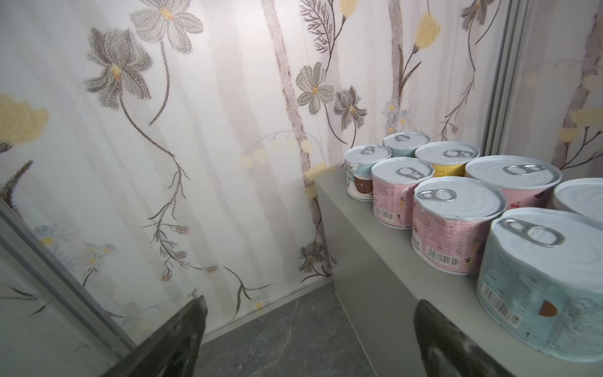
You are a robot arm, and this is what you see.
Question: How far forward until the jaws are level with the pink can located at (457, 203)? No need to be exact.
Answer: 105 mm

Question: Should the end effector go left or right so it's aligned with the pink can located at (457, 203)?
Answer: Right

